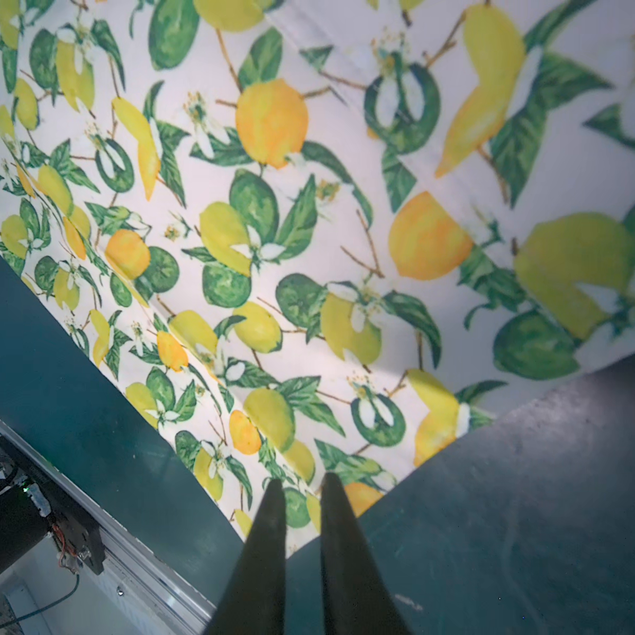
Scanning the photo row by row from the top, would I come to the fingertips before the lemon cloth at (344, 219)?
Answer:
No.
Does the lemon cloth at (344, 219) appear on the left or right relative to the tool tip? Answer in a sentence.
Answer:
The side of the gripper that the lemon cloth is on is the right.
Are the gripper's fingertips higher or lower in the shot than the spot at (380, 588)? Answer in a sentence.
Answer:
In the shot, the gripper's fingertips appear higher than the spot at (380, 588).
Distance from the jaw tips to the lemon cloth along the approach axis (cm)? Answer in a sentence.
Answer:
To be level with the lemon cloth, the gripper must still advance 4.4 centimetres.
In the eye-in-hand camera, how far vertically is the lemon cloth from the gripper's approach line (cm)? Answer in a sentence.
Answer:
In the end effector frame, the vertical misalignment between the approach axis and the lemon cloth is 6.2 centimetres up.
